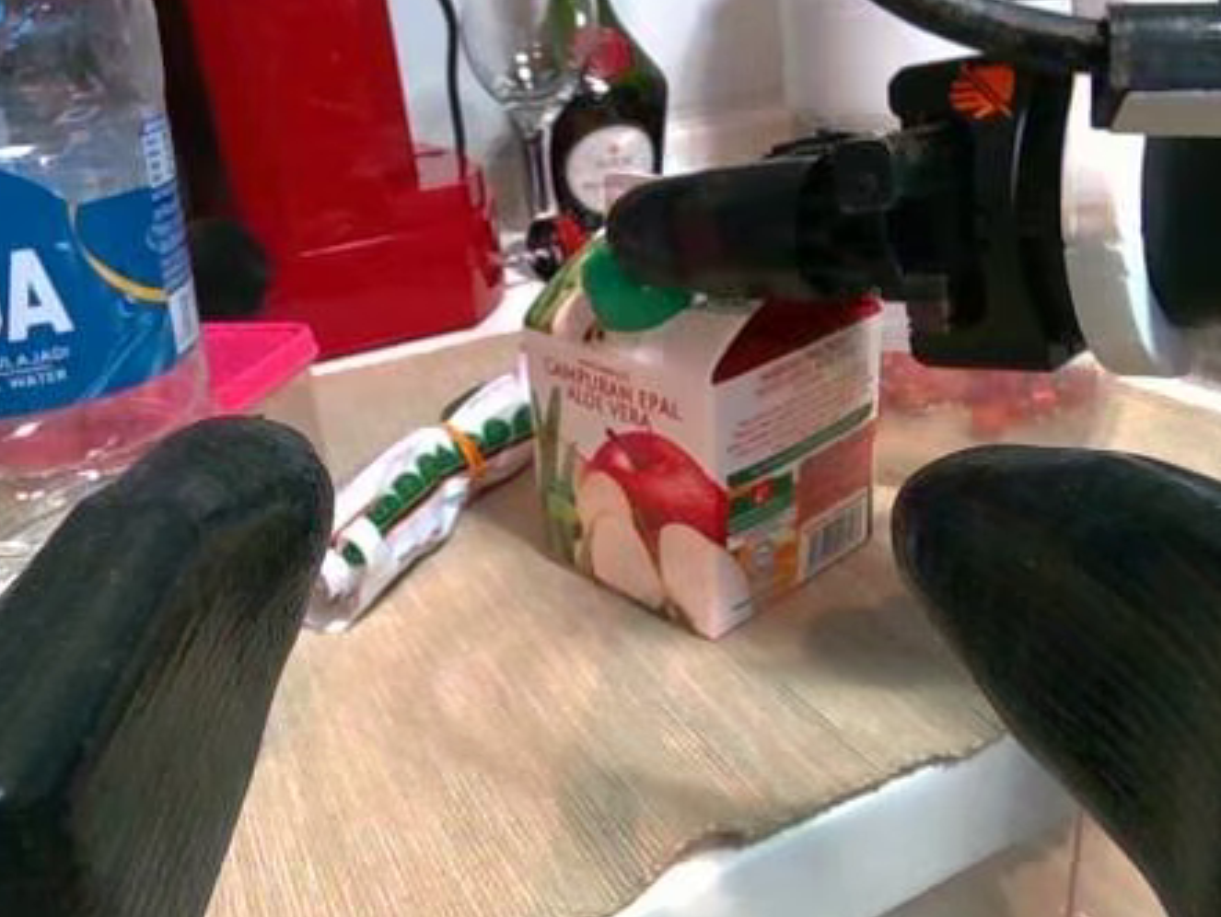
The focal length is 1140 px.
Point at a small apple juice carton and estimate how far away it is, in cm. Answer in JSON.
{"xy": [705, 429], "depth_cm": 26.0}
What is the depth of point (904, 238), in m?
0.203
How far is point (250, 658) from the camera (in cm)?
8.2
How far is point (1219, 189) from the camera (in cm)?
17.4
